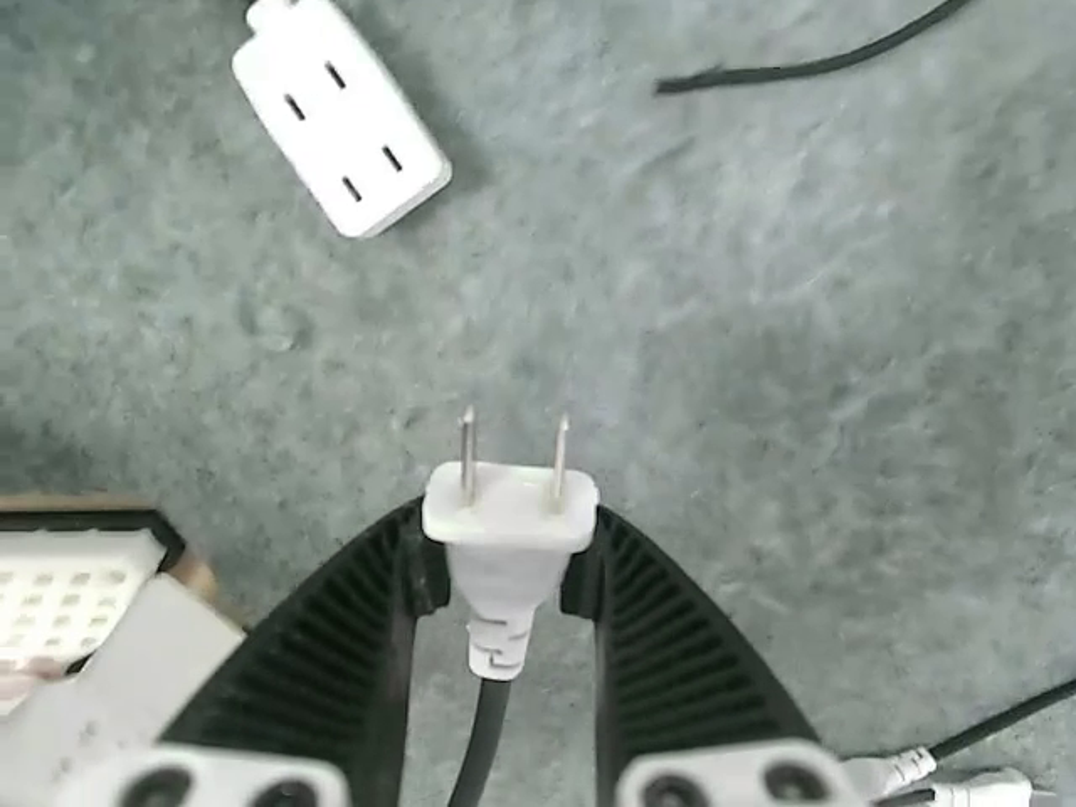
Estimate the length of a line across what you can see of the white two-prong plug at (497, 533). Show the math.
Real span: about 2.6 cm
Edge pixels: (426, 495), (564, 570)
Apparent span = sqrt((564 - 426)^2 + (570 - 495)^2) = 157 px
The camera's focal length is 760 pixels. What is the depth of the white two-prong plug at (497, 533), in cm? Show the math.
Distance from the camera = focal length * real span / apparent span = 760 * 2.6 / 157 = 12.6 cm
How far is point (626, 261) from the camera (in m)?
0.206
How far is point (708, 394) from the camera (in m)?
0.224
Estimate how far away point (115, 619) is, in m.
0.247
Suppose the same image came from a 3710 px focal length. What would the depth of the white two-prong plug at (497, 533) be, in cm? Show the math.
Distance from the camera = focal length * real span / apparent span = 3710 * 2.6 / 157 = 61.4 cm
